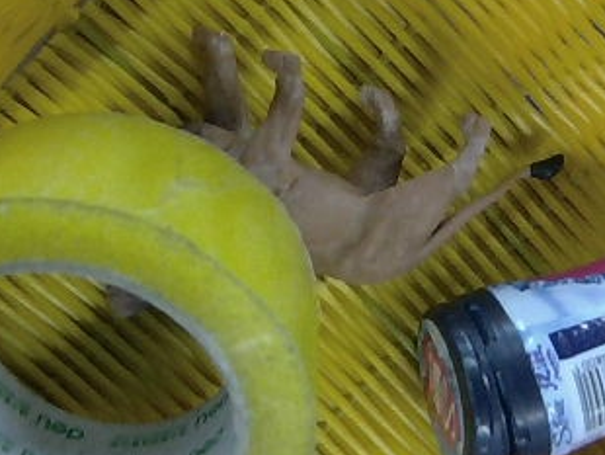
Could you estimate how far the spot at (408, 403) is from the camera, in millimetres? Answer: 276 millimeters
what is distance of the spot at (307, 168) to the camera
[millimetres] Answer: 237 millimeters
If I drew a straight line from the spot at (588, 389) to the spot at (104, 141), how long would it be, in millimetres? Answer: 135 millimeters
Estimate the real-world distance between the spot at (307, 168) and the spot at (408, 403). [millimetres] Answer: 85 millimeters
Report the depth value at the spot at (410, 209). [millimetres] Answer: 239 millimeters
